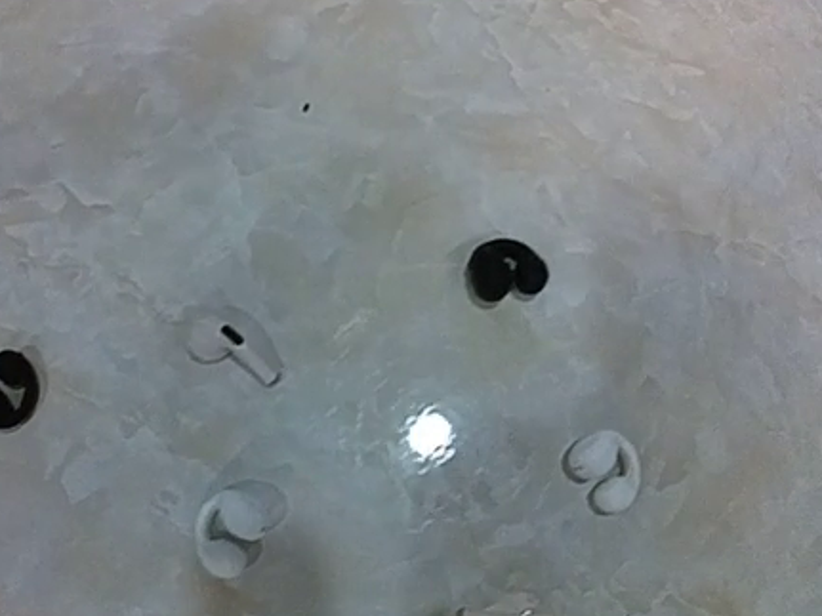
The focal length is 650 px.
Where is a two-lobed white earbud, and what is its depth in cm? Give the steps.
Position in the image: (601, 460)
Edge pixels: (590, 483), (635, 450)
Size in pixels = √((635 - 590)² + (483 - 450)²) = 56 px
Real size ≈ 1.8 cm
Depth = focal length · real size / size in pixels = 650 · 1.8 / 56 = 20.9 cm
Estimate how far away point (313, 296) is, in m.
0.217
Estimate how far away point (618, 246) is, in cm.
22.9
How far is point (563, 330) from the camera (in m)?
0.219
